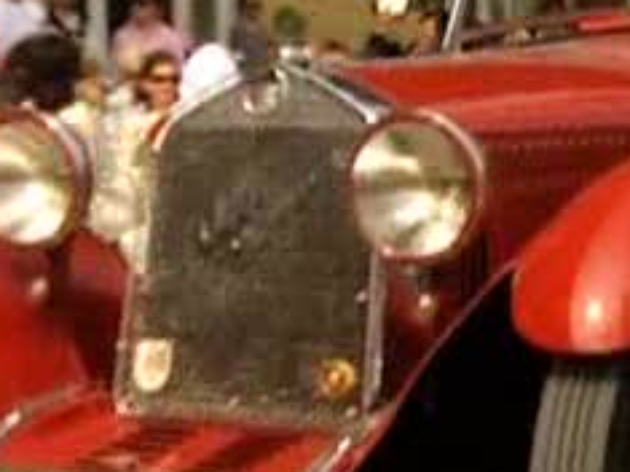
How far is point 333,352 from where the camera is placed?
4.59 m

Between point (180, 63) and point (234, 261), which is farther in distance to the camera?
point (180, 63)

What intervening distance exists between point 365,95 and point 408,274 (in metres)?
0.37

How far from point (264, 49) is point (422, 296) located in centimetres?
73

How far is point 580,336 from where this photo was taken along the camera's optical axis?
4.12m

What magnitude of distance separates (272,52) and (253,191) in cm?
43

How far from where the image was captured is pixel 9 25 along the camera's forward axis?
12.7m

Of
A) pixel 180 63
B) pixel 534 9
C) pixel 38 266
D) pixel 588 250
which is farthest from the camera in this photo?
pixel 180 63

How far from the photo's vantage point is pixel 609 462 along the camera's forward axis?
4100mm

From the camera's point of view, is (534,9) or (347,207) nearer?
(347,207)

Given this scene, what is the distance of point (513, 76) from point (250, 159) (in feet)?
2.44

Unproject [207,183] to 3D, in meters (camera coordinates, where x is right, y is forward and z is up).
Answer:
(-0.21, 4.74, 0.10)

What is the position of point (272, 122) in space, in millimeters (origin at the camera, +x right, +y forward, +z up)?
(-82, 4669, 219)

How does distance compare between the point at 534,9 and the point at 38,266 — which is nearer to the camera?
the point at 38,266

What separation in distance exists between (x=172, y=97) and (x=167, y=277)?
5898 millimetres

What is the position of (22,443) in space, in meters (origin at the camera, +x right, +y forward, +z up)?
(-0.56, 4.71, -0.40)

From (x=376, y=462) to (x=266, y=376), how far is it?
29 centimetres

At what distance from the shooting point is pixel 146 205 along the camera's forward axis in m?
4.87

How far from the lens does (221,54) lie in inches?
439

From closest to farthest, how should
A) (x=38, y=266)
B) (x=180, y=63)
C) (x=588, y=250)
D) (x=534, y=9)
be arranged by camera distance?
1. (x=588, y=250)
2. (x=38, y=266)
3. (x=534, y=9)
4. (x=180, y=63)

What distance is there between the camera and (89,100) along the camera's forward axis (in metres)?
10.1

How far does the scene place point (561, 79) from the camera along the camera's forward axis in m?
5.16

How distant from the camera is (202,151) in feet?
15.6
